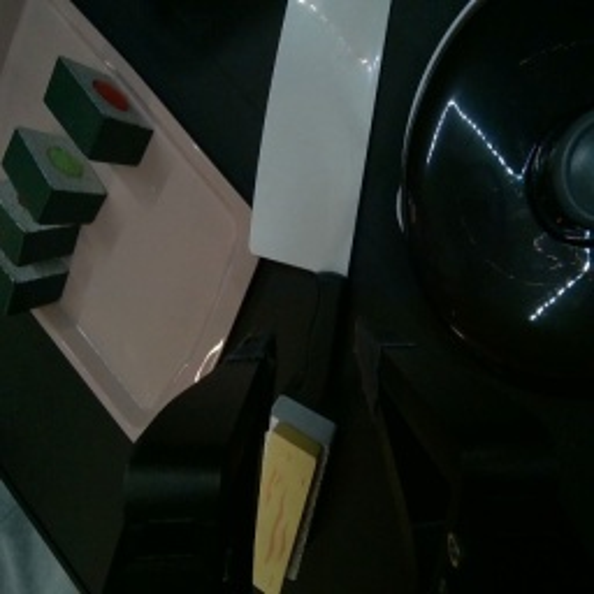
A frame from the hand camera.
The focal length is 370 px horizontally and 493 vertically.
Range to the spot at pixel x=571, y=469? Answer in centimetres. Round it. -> The spot at pixel x=571, y=469 sits about 17 cm away.
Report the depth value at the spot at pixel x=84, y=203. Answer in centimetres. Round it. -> The spot at pixel x=84, y=203 sits about 22 cm away.
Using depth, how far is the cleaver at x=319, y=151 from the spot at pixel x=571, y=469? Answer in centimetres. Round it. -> My estimate is 16 cm.
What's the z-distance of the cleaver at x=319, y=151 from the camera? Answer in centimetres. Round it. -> That's 18 cm.
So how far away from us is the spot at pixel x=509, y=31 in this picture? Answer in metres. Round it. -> It's about 0.12 m away.
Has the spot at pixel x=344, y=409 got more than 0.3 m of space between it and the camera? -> No.
